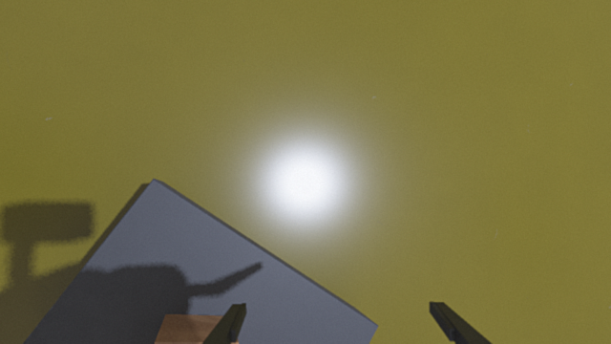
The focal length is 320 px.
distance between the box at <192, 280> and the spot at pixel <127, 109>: 6.3 in.
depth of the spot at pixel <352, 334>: 10.8 in.
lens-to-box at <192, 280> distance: 9.5 in.
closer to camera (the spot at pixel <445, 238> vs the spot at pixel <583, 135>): The spot at pixel <445, 238>.
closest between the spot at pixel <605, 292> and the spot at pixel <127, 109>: The spot at pixel <127, 109>.
